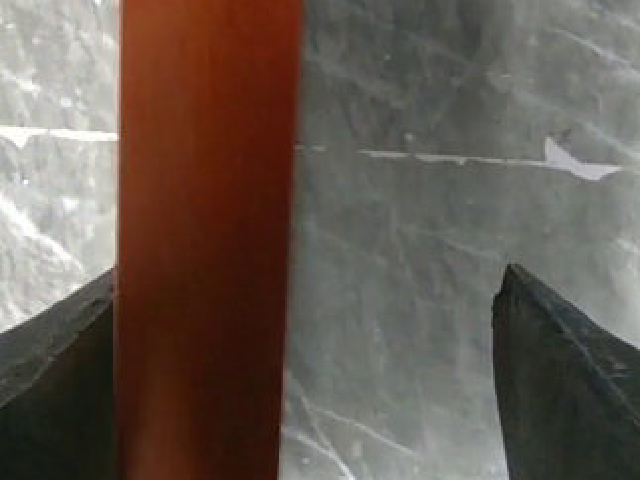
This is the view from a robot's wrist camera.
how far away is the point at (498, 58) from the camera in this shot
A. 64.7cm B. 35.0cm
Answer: B
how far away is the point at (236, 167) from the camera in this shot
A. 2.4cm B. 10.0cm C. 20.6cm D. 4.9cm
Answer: B
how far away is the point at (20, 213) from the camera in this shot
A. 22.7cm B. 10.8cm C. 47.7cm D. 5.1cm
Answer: C
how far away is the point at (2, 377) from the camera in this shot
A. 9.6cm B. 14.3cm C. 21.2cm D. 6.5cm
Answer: A
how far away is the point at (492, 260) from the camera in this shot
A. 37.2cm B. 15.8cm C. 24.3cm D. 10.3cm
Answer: A
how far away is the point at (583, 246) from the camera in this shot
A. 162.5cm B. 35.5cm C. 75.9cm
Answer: B
